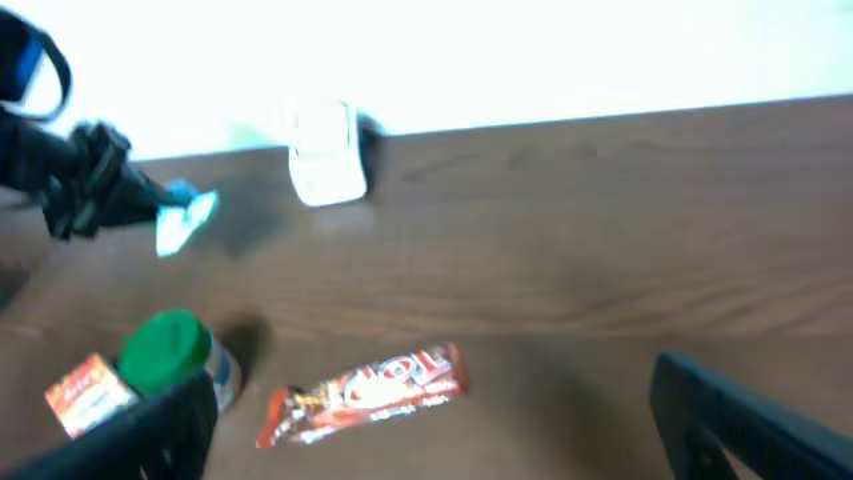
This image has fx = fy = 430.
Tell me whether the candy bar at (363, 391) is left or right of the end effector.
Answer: Left.
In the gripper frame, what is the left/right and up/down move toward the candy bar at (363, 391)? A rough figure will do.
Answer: Left: 0.05 m / down: 0.19 m.
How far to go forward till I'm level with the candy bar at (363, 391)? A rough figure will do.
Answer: 0.20 m.
